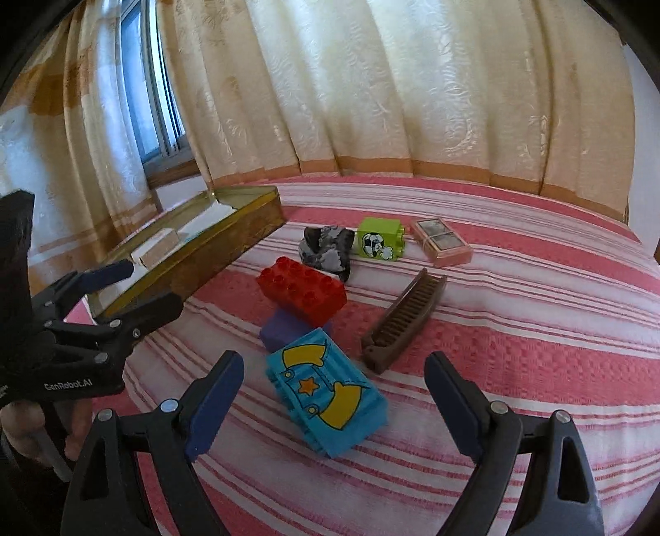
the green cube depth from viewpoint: 9.1 inches
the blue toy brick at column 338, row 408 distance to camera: 4.3 inches
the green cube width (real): 1.7 inches
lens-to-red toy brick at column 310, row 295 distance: 6.4 inches
